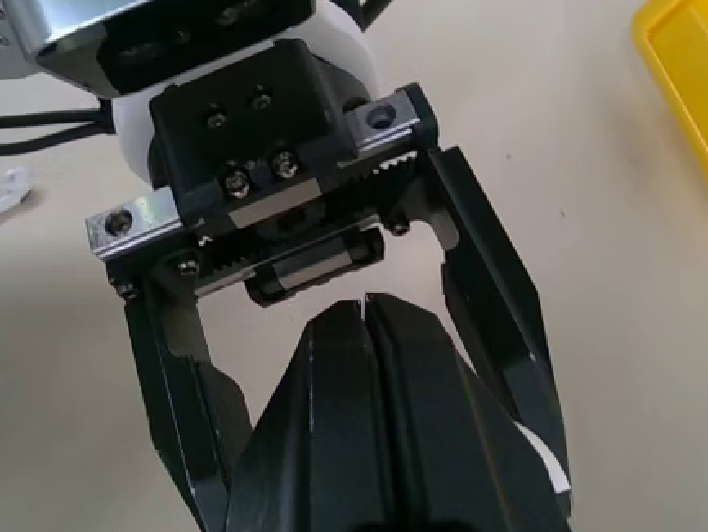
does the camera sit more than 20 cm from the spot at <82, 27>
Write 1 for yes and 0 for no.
0
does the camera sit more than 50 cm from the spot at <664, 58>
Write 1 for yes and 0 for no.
0
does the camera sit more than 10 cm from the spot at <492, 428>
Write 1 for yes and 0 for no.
0
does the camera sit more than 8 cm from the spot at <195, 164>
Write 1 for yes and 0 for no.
1
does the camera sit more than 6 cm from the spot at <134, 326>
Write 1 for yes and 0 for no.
1
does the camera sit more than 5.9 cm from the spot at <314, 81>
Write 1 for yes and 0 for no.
1
